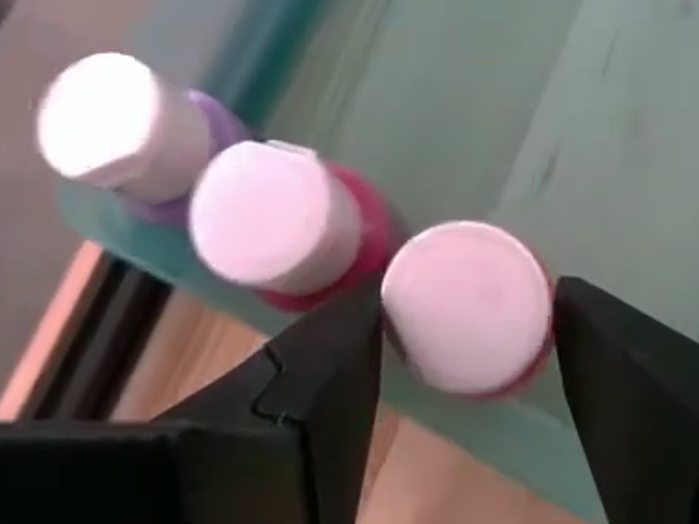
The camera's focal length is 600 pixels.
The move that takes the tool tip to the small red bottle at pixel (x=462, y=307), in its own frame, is 0.003m left, 0.009m up and 0.014m back.
